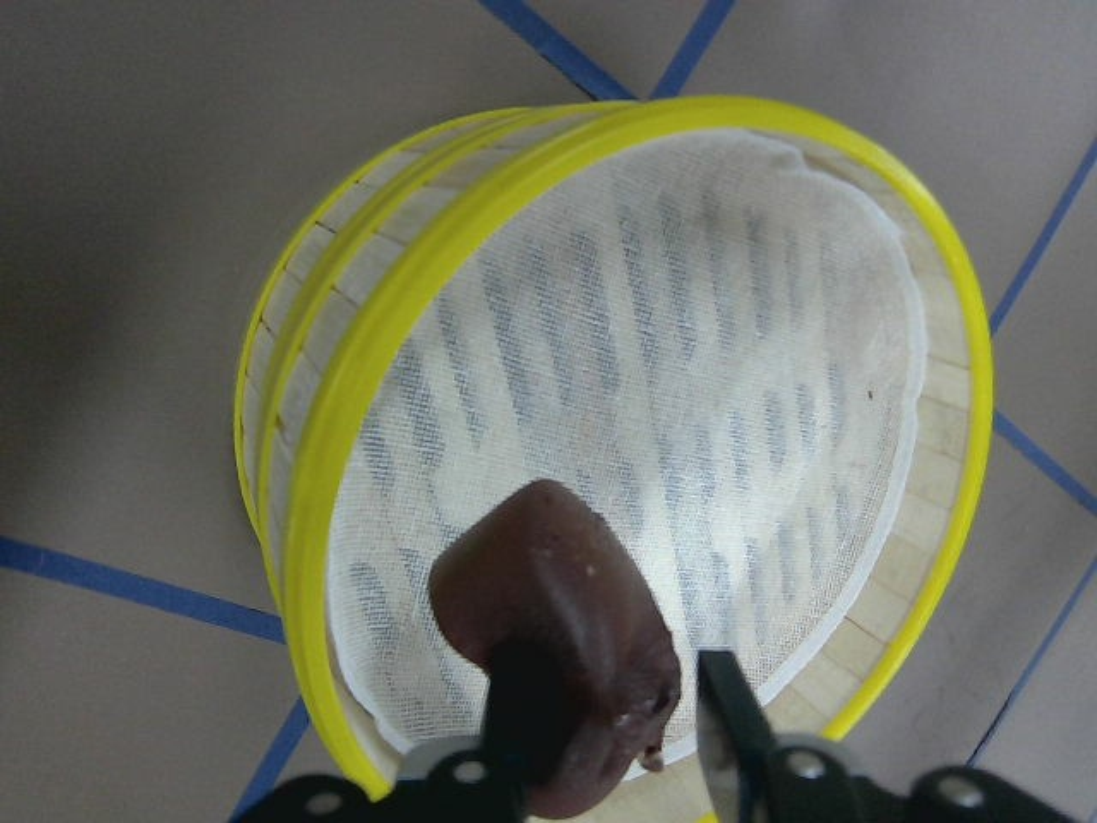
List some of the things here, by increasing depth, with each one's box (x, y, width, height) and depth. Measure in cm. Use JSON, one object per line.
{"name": "white steamer cloth", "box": [327, 129, 599, 631], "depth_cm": 24.3}
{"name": "yellow rimmed bamboo steamer", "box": [235, 98, 757, 723], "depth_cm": 24.6}

